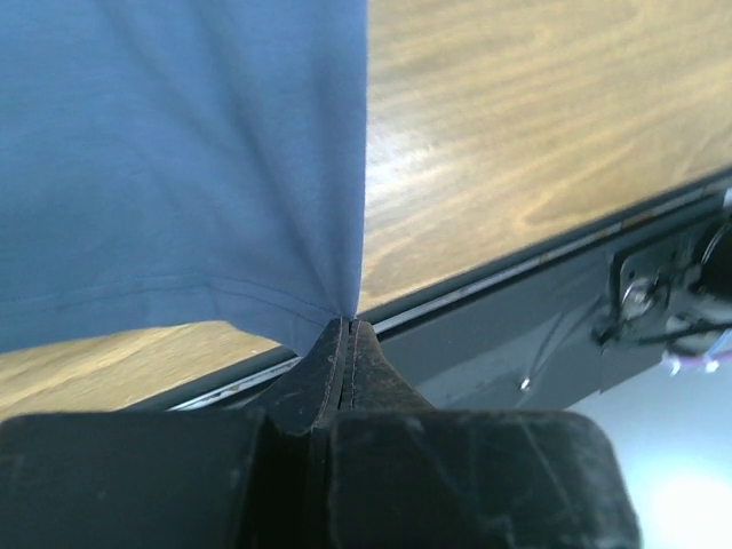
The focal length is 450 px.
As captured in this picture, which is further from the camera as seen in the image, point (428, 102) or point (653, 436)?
point (653, 436)

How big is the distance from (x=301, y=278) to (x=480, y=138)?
11.8 centimetres

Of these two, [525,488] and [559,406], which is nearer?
[525,488]

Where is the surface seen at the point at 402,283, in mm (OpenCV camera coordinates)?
(18, 1, 244)

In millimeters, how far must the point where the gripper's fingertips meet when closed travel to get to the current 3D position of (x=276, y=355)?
93

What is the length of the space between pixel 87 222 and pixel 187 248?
38 mm

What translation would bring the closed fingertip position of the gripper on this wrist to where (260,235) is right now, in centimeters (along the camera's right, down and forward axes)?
(-4.2, -3.6, 4.8)

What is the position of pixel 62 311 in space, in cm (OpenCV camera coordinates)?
(-12.5, 1.3, 18.1)

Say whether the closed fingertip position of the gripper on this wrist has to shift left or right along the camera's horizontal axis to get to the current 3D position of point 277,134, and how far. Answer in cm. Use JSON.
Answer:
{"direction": "left", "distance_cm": 3.2}

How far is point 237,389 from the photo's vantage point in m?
0.227

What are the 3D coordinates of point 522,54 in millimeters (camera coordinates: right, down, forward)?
(77, -114, 223)

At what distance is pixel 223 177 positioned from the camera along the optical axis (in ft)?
0.616

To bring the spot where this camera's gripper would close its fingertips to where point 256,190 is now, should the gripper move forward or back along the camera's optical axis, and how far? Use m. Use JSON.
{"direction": "forward", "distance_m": 0.043}

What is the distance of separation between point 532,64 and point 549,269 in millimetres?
122

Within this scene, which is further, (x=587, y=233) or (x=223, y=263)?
(x=587, y=233)

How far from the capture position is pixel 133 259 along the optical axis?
0.609ft

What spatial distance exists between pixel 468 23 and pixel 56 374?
24.3cm

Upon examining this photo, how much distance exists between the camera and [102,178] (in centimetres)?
17.2

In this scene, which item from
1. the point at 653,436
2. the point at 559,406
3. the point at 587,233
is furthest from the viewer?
the point at 653,436

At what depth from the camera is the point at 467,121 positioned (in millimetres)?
225

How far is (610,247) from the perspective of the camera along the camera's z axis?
0.299 meters

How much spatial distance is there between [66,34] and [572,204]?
0.852ft

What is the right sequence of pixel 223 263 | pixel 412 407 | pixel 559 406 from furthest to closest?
1. pixel 559 406
2. pixel 223 263
3. pixel 412 407

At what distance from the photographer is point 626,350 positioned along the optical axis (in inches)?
13.43

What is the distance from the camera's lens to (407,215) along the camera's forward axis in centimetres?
23.0

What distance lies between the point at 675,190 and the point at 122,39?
0.333 m

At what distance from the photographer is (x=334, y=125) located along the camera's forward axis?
19.1 centimetres
